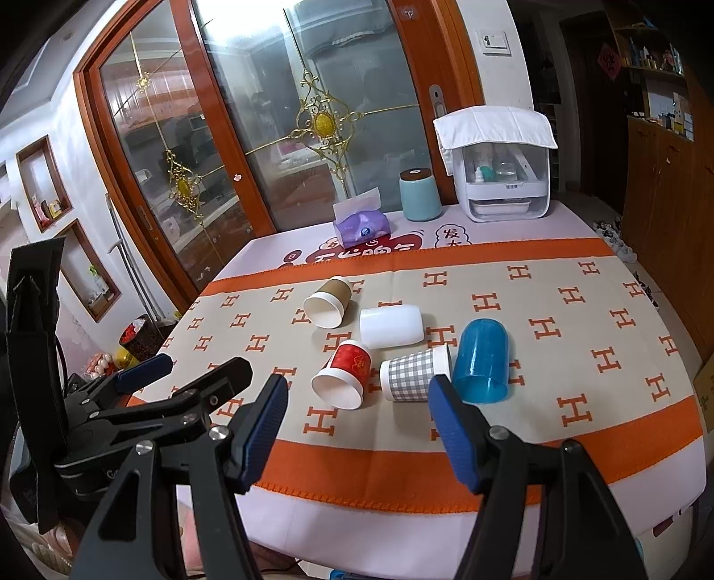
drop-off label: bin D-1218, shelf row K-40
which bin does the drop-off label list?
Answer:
The label lists bin D-1218.
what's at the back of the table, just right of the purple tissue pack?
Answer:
a teal canister with a brown lid
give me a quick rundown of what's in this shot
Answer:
A robot gripper faces a table with an orange-and-cream cloth, where several cups lie on their sides, with glass sliding doors behind.
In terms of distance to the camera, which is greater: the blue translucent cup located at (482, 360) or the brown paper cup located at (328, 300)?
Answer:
The brown paper cup.
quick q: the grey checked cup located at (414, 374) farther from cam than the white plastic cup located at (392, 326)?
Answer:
Nope.
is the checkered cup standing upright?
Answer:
No, the checkered cup is lying on its side.
